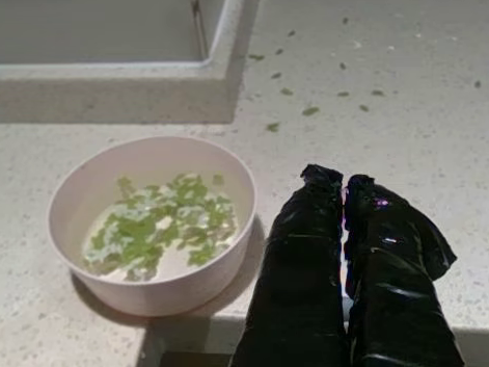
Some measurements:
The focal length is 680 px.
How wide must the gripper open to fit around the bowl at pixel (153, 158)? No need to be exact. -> I'd say 11 cm.
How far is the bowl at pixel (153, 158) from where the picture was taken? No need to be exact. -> Around 43 cm.
